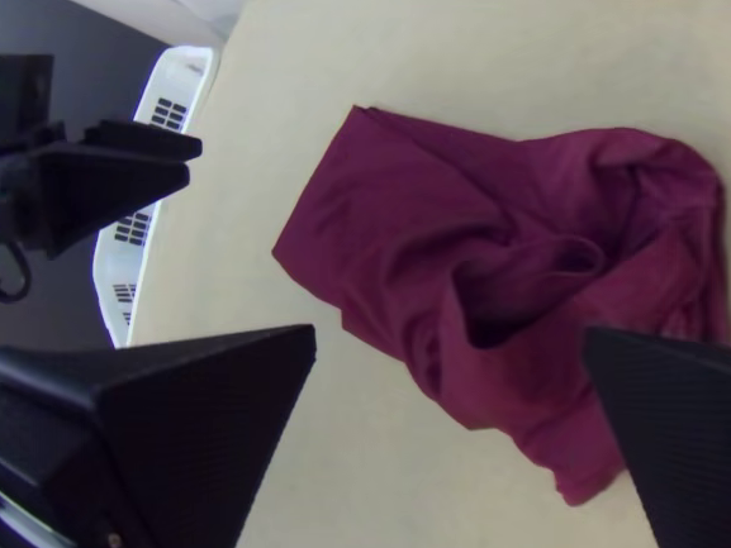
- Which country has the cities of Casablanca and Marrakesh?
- Morocco
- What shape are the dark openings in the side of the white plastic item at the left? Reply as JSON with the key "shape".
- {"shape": "rectangular"}
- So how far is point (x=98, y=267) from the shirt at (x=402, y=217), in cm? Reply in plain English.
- Measured point to point, point (x=98, y=267) and the shirt at (x=402, y=217) are 92.8 cm apart.
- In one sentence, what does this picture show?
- A gripper's dark jaws are positioned above a rumpled maroon cloth on a pale surface, with a second black gripper and part of a white plastic basket at the left.
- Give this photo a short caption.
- Crumpled maroon fabric on a pale table
